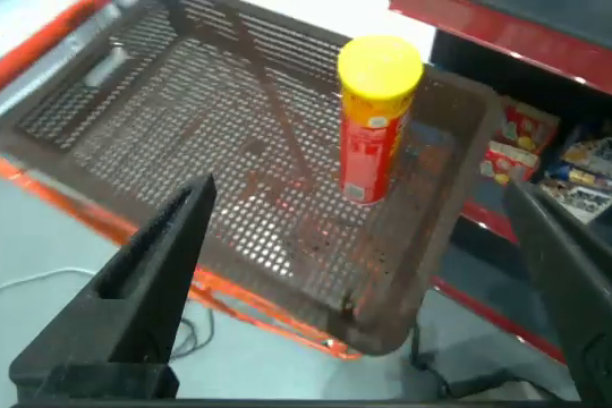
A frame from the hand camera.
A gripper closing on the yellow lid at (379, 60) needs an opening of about 7.4 cm.
